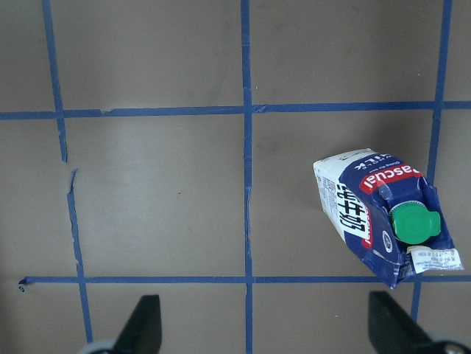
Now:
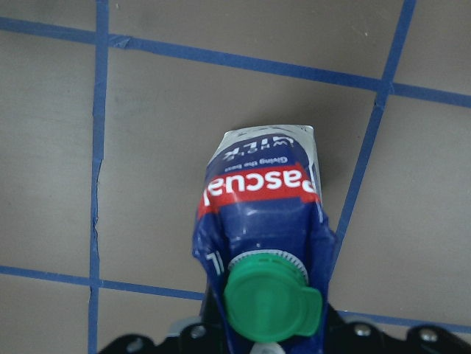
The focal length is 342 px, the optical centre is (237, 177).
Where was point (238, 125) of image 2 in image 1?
[341, 148]
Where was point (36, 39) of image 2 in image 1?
[207, 117]
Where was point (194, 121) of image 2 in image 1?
[311, 150]
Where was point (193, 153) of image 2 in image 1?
[313, 172]
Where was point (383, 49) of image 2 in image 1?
[432, 81]
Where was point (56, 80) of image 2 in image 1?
[220, 139]
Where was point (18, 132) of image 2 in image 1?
[195, 178]
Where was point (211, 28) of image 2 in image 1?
[316, 90]
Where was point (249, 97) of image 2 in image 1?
[346, 128]
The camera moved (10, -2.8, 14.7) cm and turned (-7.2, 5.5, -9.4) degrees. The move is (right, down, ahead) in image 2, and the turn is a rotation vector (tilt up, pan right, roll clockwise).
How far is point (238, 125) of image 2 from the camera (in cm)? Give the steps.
Same point in image 1: (341, 148)
Lens distortion: small
With the camera's turn undone = (341, 148) rotated by (7.2, -5.5, 9.4) degrees = (314, 120)
Shift in x = 314 - 238 = 76 px
Pixels from centre = 314 - 237 = 77 px
Depth = (focal length × move right - pixels from centre × move ahead) / shift = (342 × 10 - 77 × 14.7) / 76 = (3420 - 1131.9) / 76 = 2288.1 / 76 = 30.1 cm
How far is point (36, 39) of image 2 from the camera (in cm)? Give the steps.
Same point in image 1: (207, 117)
Lens distortion: small
With the camera's turn undone = (207, 117) rotated by (7.2, -5.5, 9.4) degrees = (186, 64)
Shift in x = 186 - 36 = 150 px
Pixels from centre = 186 - 237 = -51 px
Depth = (focal length × move right - pixels from centre × move ahead) / shift = (342 × 10 - (-51) × 14.7) / 150 = (3420 - (-749.7)) / 150 = 4169.7 / 150 = 27.8 cm
